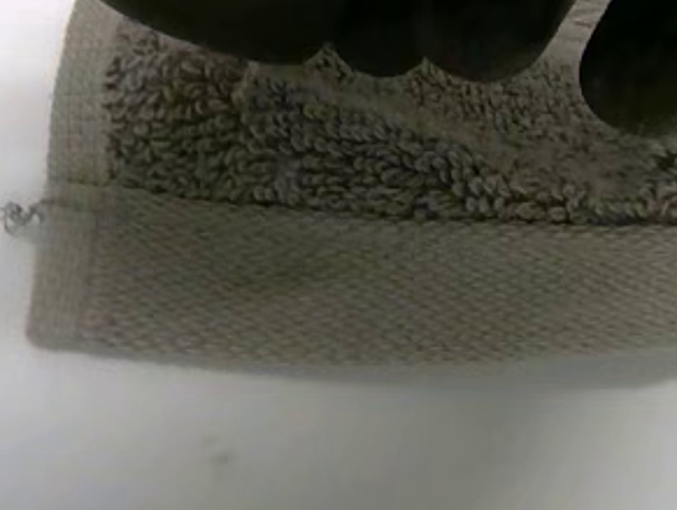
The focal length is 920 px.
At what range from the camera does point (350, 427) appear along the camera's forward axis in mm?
121

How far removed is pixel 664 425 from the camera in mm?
133

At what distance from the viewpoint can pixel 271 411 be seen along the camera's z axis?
12.0 cm

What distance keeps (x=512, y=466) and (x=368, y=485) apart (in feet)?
0.066

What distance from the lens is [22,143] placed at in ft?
0.433

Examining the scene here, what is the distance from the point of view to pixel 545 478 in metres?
0.124

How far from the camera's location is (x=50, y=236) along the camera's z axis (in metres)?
0.124

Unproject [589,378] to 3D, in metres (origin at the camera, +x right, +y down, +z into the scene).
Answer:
(0.036, 0.018, 0.134)

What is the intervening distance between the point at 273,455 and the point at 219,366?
13 mm

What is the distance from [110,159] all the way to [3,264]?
0.066ft

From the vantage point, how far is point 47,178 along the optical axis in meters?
0.127

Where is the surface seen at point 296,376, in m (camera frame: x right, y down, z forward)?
(-0.005, 0.016, 0.123)

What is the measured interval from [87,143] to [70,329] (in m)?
0.027

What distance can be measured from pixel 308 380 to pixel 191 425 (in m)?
0.016

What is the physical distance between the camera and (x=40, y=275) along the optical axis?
12.1 cm

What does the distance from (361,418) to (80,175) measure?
0.166 feet

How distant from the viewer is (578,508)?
0.123 meters

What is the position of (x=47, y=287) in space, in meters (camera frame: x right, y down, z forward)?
(-0.037, 0.004, 0.121)
